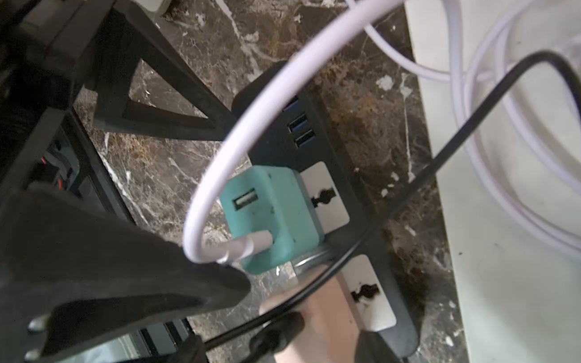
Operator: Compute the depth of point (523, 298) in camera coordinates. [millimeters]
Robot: 140mm
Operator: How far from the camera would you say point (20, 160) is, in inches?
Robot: 3.6in
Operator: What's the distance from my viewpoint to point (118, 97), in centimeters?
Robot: 15.6cm
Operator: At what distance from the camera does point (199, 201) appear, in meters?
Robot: 0.074m
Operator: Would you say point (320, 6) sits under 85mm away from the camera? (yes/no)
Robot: No
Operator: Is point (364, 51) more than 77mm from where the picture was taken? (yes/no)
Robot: Yes
